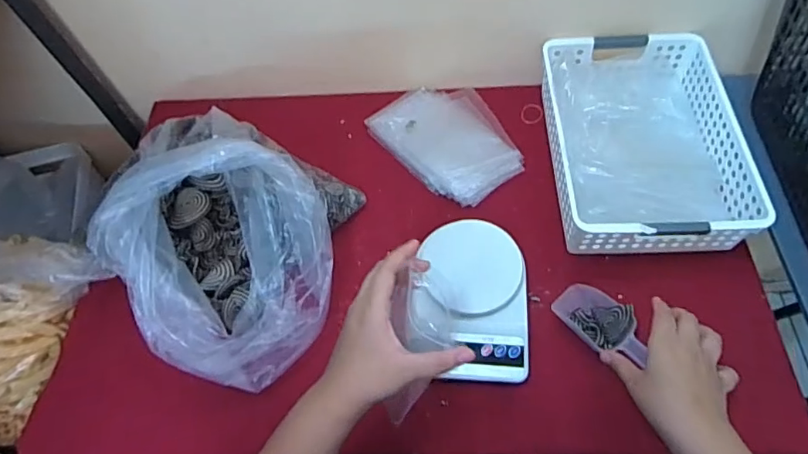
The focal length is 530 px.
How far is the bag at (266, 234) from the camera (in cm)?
59.6
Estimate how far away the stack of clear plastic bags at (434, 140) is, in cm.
71.8
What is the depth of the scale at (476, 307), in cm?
59.2
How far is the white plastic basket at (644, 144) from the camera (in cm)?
65.8
